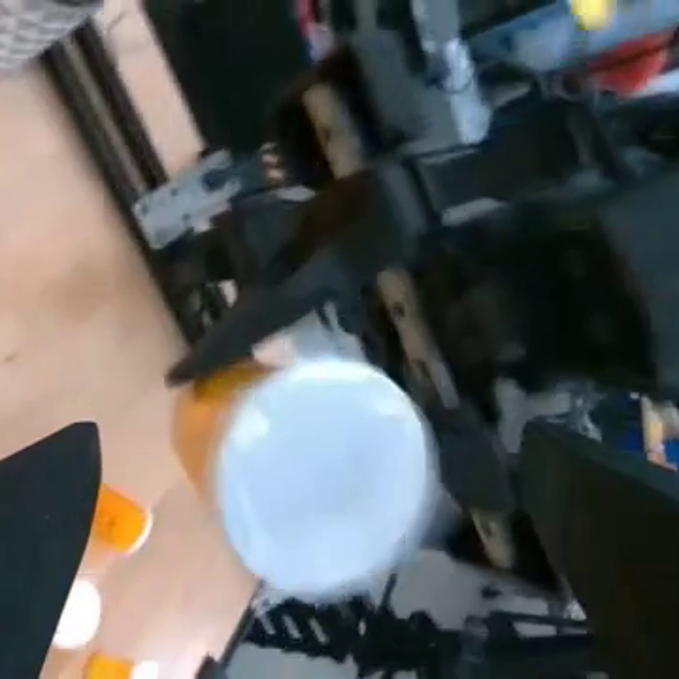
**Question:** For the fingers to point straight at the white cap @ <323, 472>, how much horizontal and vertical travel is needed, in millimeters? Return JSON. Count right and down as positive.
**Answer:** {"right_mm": 2, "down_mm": 7}

